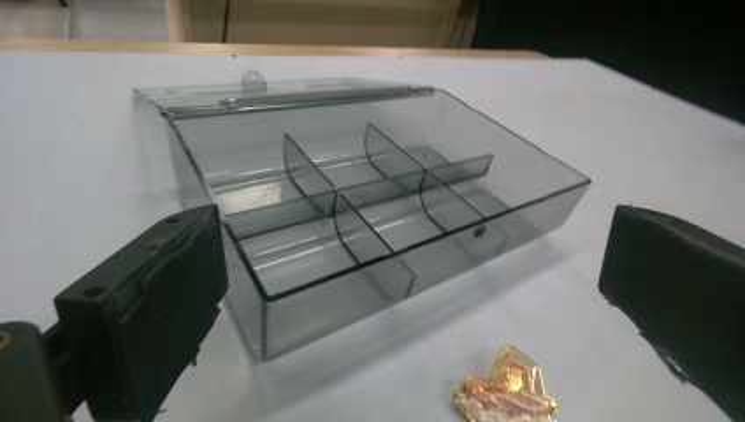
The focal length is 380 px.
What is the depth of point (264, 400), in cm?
12.7
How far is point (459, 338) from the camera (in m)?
0.162
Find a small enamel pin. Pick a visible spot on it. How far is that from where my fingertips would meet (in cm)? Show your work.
Where the fingertips would meet: at (407, 233), depth ≈ 11.2 cm
Small enamel pin: at (505, 400), depth ≈ 13.5 cm
Forward = object depth - fingertip depth = 13.5 - 11.2 = 2.3 cm
Right of the fingertips ≈ 3.7 cm
Down from the fingertips ≈ 6.1 cm
Total distance = sqrt(forward^2 + right^2 + down^2) = sqrt(2.3^2 + 3.7^2 + 6.1^2) = 7.5 cm
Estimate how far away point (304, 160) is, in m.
0.206
